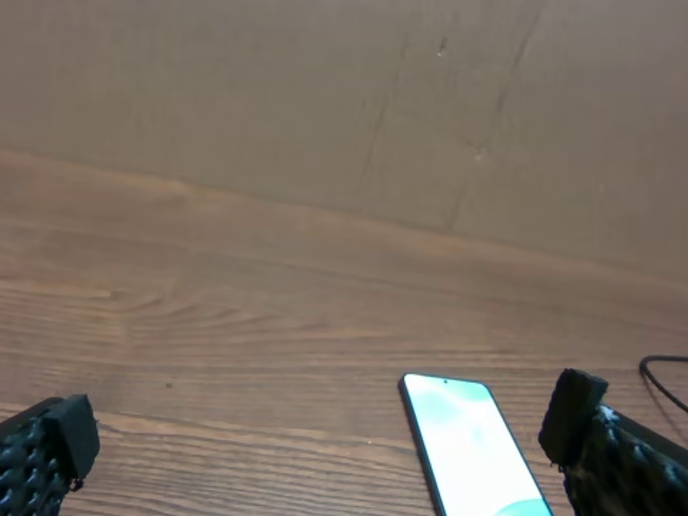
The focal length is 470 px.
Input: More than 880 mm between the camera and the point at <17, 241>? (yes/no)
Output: no
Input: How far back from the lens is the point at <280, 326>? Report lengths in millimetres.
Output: Depth: 392 mm.
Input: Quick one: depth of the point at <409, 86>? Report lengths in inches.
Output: Approximately 22.6 in.
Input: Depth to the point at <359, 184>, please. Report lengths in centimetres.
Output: Estimated at 62.5 cm.
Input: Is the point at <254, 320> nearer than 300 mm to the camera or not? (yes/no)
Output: no
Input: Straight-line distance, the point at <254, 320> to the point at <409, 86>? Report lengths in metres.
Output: Around 0.356 m.
